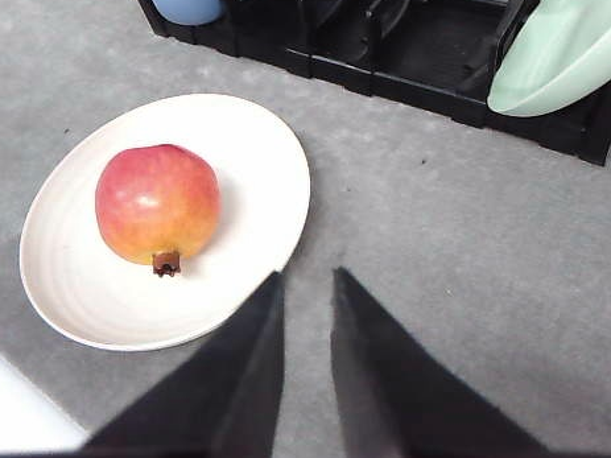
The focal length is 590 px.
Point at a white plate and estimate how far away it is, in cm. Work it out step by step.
Pixel: (106, 301)
Edges: (50, 324), (277, 118)
Apparent size = √((277 - 50)² + (324 - 118)²) = 307 px
Physical size ≈ 20.1 cm
Distance from the camera = focal length · physical size / apparent size = 590 · 20.1 / 307 = 38.6 cm
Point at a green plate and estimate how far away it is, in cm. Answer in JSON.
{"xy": [566, 36], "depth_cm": 41.6}
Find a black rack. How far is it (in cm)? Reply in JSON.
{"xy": [417, 44], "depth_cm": 48.6}
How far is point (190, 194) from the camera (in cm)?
35.3
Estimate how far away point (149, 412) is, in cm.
7.4
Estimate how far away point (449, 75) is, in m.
0.457
